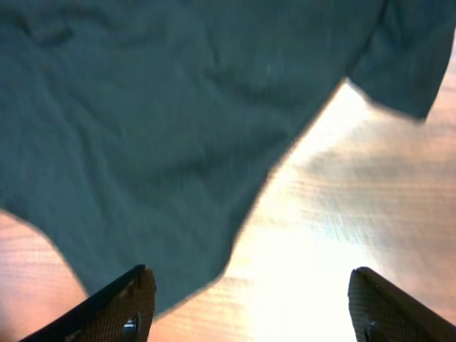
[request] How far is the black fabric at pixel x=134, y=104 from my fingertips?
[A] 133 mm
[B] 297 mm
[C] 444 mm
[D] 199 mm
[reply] [D] 199 mm
